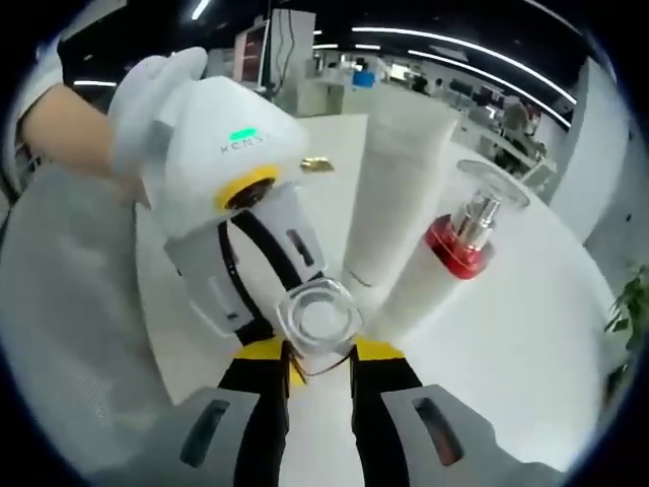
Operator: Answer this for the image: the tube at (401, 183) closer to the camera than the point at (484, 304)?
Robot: Yes.
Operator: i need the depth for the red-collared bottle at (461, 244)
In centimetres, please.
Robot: Roughly 9 centimetres.
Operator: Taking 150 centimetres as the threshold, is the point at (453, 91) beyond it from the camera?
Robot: Yes.
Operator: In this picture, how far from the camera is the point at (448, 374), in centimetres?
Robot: Roughly 16 centimetres.
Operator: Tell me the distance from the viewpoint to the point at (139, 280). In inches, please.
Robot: Roughly 8 inches.
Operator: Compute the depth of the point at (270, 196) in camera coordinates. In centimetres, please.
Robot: Roughly 13 centimetres.
